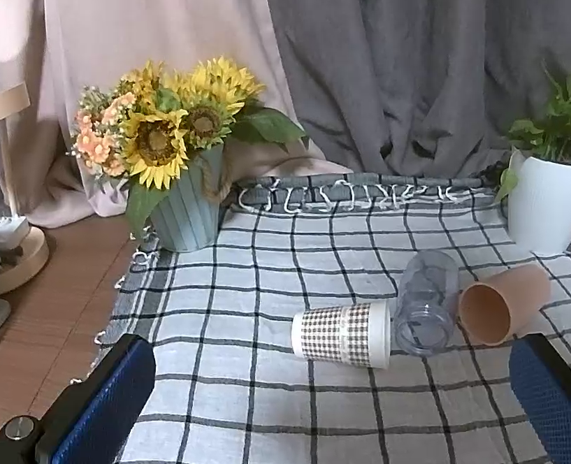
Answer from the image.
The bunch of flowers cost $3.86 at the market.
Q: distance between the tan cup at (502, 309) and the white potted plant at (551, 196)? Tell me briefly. Around 8 inches.
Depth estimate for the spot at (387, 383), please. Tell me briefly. Close to 16 inches.
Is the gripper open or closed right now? Wide open
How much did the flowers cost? $3.86
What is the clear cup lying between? The checked paper cup and the tan cup
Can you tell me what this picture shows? A robot gripper faces a table with a checked cloth, where three cups lie on their sides near a bucket of sunflowers and a potted plant, with curtains behind.
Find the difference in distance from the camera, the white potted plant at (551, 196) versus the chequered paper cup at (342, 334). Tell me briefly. Roughly 5 inches farther from the camera.
